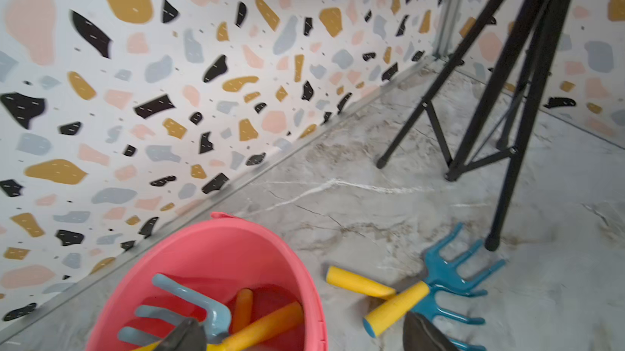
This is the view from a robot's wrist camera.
<question>How far away along the pointing direction is the yellow plastic scoop @ (287, 317) from the gripper fingertips, in m?</question>
<answer>0.149m</answer>
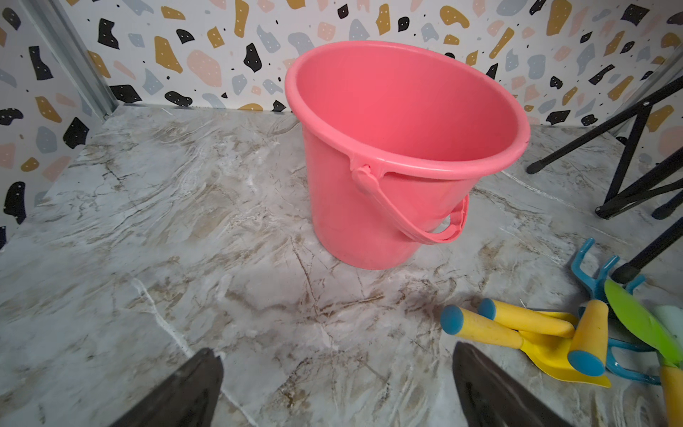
<question>How far away along the pointing direction is the bucket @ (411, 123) from the gripper fingertips, in m?</question>
<answer>0.271m</answer>
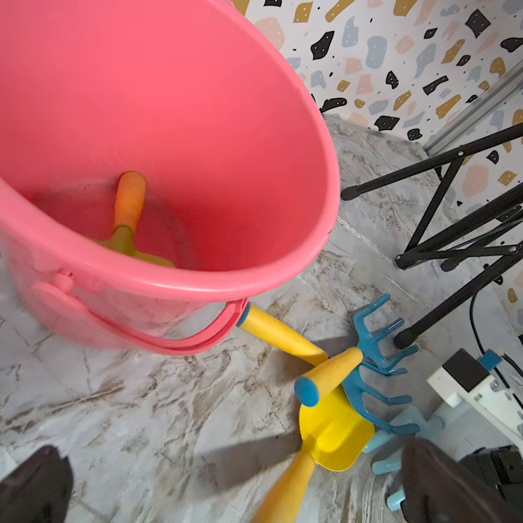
<question>How far away along the pointing direction is the bucket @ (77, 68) from the gripper fingertips, in m?</question>
<answer>0.198m</answer>
